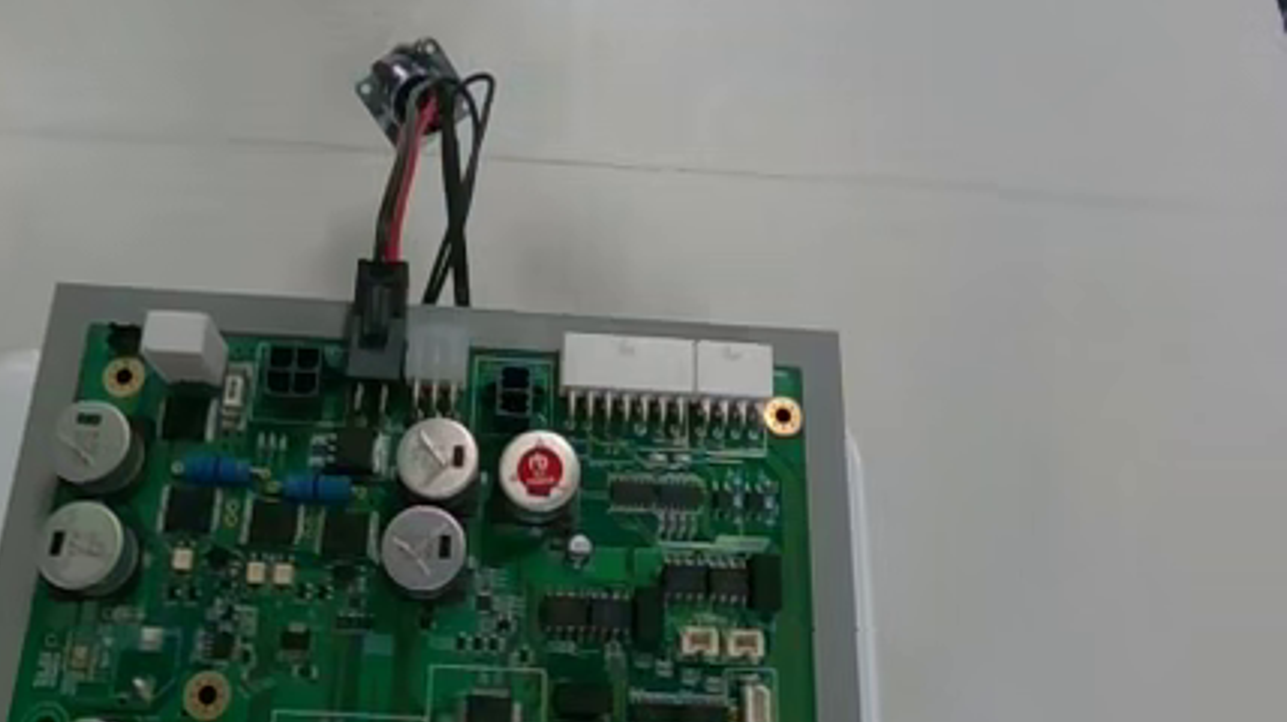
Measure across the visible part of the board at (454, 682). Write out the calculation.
Actual size: about 17.4 cm
Edges: (23, 664), (813, 698)
Size in the image = sqrt((813 - 23)^2 + (698 - 664)^2) = 791 px
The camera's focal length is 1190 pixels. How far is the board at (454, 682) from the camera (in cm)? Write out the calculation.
Depth = focal length * actual size / size in the image = 1190 * 17.4 / 791 = 26.2 cm
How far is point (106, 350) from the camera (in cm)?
28.4
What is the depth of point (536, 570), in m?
0.270
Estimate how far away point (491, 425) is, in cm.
28.0
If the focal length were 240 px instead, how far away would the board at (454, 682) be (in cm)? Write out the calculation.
Depth = focal length * actual size / size in the image = 240 * 17.4 / 791 = 5.3 cm
